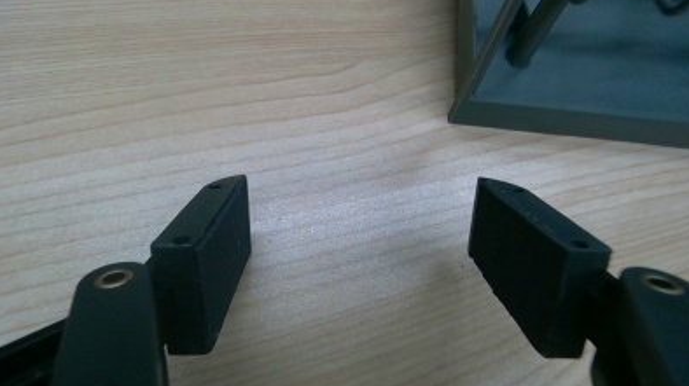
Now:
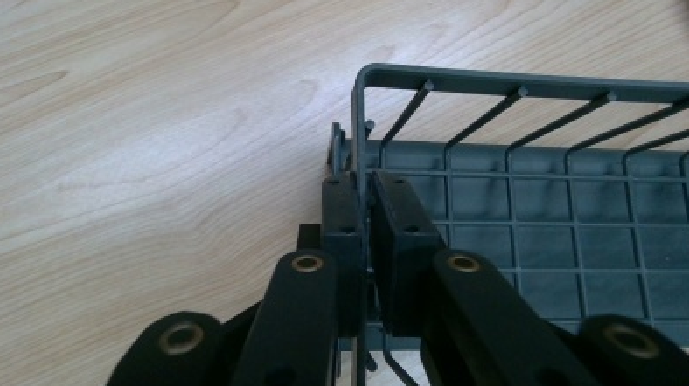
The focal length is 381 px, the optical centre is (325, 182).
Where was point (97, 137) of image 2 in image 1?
out of view
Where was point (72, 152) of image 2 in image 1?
out of view
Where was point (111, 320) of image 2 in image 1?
[259, 30]
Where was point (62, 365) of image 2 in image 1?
[196, 52]
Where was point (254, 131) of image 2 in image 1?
out of view
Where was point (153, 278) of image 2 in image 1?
[312, 10]
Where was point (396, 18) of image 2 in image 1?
out of view
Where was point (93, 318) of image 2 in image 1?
[241, 25]
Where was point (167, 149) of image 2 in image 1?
out of view
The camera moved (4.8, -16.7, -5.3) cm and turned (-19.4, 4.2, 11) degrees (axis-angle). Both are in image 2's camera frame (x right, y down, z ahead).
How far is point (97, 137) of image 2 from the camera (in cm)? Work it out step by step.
Same point in image 1: out of view, so can't triangulate
Depth by eye ≈ 19.4 cm
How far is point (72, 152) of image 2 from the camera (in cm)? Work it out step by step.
Same point in image 1: out of view, so can't triangulate
Depth by eye ≈ 19.2 cm
